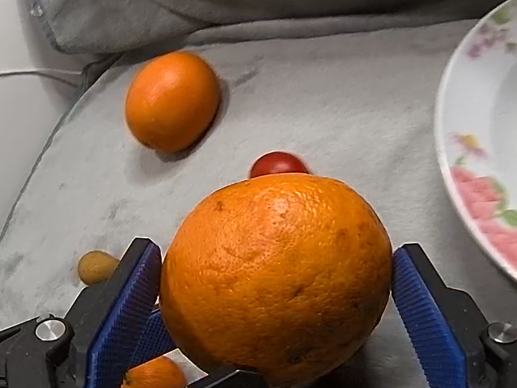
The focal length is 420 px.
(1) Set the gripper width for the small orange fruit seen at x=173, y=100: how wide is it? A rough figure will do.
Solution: 6 cm
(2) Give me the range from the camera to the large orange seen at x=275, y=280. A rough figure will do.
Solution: 9 cm
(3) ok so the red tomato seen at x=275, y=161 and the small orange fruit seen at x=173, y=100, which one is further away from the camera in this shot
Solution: The small orange fruit
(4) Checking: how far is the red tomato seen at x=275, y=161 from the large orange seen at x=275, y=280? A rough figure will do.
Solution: 12 cm
